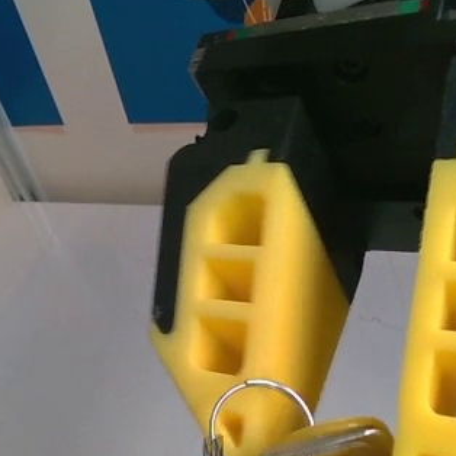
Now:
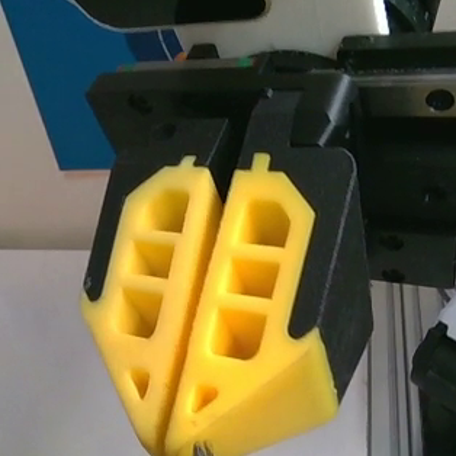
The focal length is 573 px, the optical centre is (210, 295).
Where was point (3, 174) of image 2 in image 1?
[72, 127]
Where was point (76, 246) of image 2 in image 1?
[147, 201]
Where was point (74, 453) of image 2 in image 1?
[140, 407]
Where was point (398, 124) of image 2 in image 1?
moved
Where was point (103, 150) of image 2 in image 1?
[173, 102]
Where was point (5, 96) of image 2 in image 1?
[75, 46]
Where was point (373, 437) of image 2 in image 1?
hidden
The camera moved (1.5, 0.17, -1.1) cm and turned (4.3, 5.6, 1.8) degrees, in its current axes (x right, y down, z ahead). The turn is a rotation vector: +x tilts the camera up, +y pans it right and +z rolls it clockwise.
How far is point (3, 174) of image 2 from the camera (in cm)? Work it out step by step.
Match in image 1: (72, 127)
Lens distortion: small
With the camera's turn undone = (72, 127) rotated by (-4.3, -5.6, -1.8) degrees = (10, 174)
Shift in x = 10 - 3 = 7 px, too small to triangulate
Depth by eye ~ 88.3 cm
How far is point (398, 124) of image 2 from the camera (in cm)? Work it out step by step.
Match in image 1: it moved, so can't triangulate
Depth by eye ~ 13.2 cm
